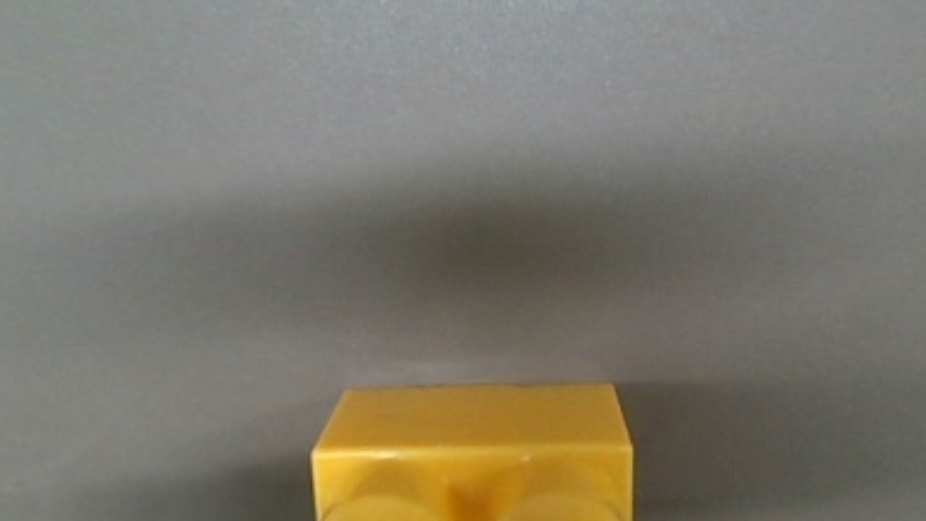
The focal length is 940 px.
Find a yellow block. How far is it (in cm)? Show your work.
Position in the image: (452, 488)
Edge pixels: (316, 506), (631, 506)
Span in the image = 631 - 316 = 315 px
Actual span ≈ 6.1 cm
Distance from the camera = focal length * actual span / span in the image = 940 * 6.1 / 315 = 18.2 cm
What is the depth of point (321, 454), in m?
0.185
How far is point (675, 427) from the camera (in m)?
0.218
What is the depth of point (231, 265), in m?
0.213
